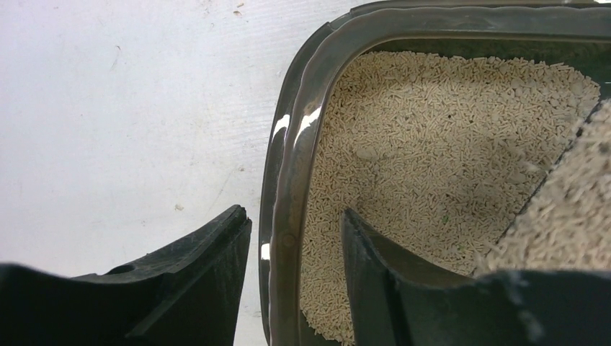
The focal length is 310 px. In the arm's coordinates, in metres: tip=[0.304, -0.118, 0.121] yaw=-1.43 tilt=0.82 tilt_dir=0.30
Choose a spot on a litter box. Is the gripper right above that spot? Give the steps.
Litter box: pixel (552, 32)
Spot straight below the gripper: (293, 212)
Error right in the picture ≈ 0.117 m
Error up in the picture ≈ 0.083 m
Picture right, in the arm's axes = (cos(yaw), sin(yaw)) = (cos(-1.43), sin(-1.43)) = (0.140, -0.990)
Picture up, in the arm's axes = (-sin(yaw), cos(yaw)) = (0.990, 0.140)
Move = error right × picture right + error up × picture up = 0.117 × (0.140, -0.990) + 0.083 × (0.990, 0.140) = (0.099, -0.104) m
Target = tip + move = (0.304, -0.118) + (0.099, -0.104) = (0.403, -0.222) m
Length of the move = √(0.099² + (-0.104)²) = 0.144 m
Lined up (within 0.02 m)? 0.144 ≥ 0.02, so no
